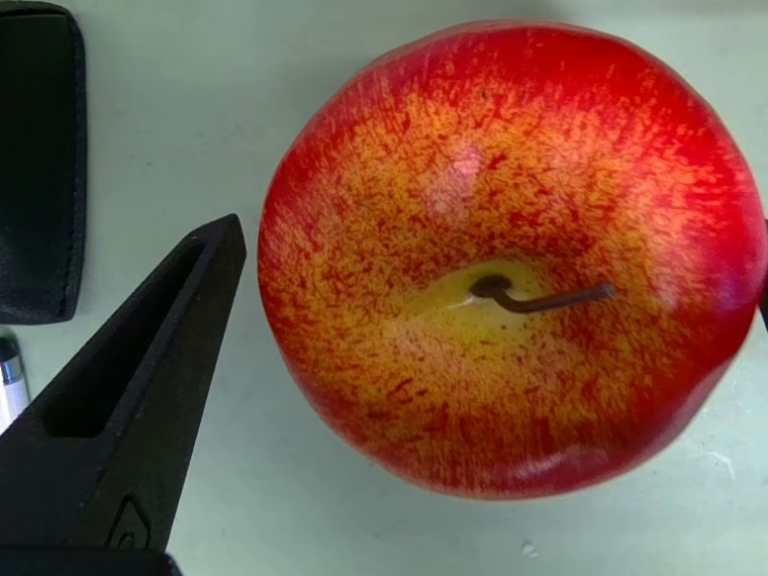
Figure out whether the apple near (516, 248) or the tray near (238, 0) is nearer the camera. Looks like the apple.
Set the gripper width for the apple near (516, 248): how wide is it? 6.5 centimetres wide.
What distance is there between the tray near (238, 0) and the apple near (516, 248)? Around 9.5 centimetres, point to point.
